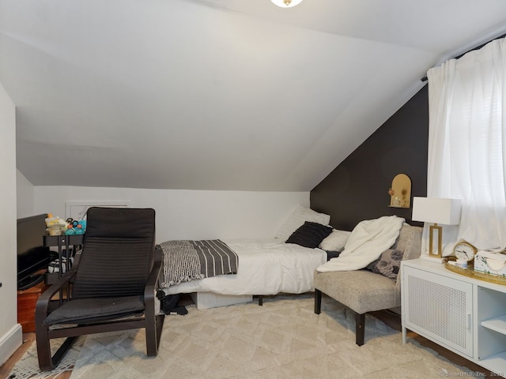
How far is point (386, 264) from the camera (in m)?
2.695
